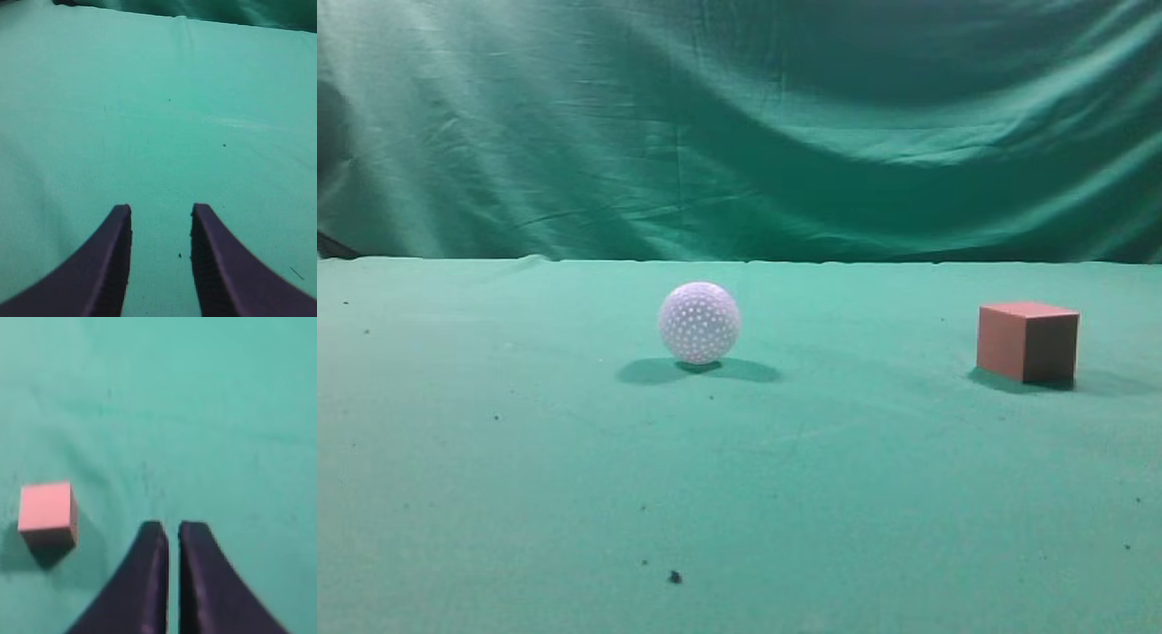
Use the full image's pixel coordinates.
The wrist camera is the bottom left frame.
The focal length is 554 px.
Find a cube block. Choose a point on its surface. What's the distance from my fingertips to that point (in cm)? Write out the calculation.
Where the fingertips would meet: at (169, 521), depth ≈ 12.1 cm
Cube block: at (47, 512), depth ≈ 31.5 cm
Ahead = object depth − fingertip depth = 31.5 − 12.1 = 19.4 cm
Right of the fingertips ≈ -7.1 cm
Down from the fingertips ≈ 3.5 cm
Straight-line distance = √(ahead² + right² + down²) = √(19.4² + (-7.1)² + 3.5²) = 21.0 cm
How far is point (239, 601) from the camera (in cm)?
8.4
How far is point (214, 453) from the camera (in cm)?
36.7
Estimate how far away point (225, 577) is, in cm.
9.1
